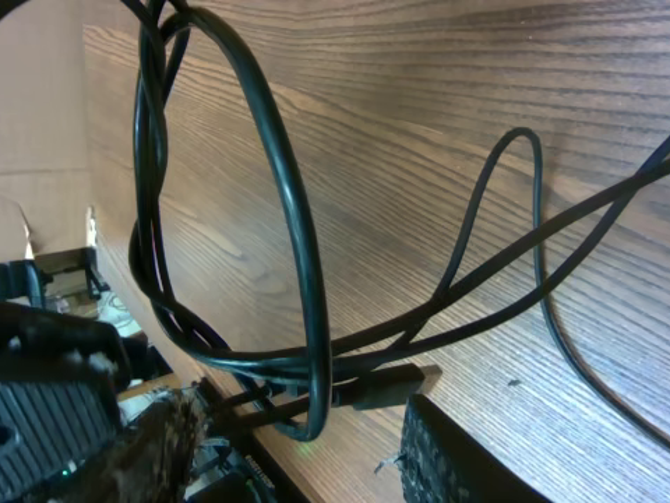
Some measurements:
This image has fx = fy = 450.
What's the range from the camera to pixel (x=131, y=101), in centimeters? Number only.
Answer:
55.9
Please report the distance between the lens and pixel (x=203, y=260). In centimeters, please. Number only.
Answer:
50.1
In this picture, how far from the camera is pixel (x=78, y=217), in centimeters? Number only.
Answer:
76.5
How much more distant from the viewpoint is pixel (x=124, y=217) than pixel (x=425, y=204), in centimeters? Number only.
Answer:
38.4
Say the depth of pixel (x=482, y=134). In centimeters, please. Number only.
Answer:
24.5
